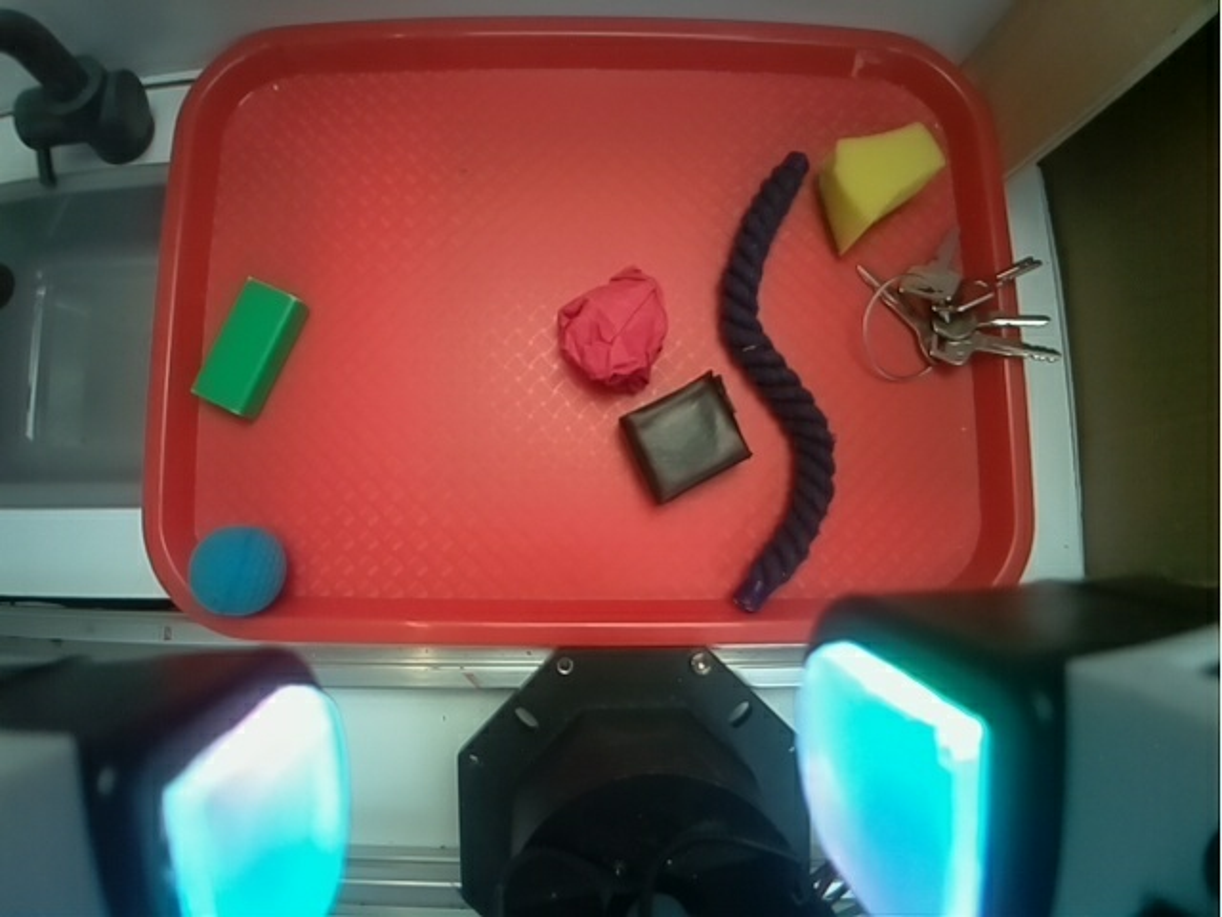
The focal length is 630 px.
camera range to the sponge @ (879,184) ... 28.2 cm
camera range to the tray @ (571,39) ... 29.8 cm
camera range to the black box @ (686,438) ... 27.8 cm
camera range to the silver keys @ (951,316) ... 29.4 cm
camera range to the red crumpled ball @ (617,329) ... 27.5 cm
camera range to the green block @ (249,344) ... 28.6 cm
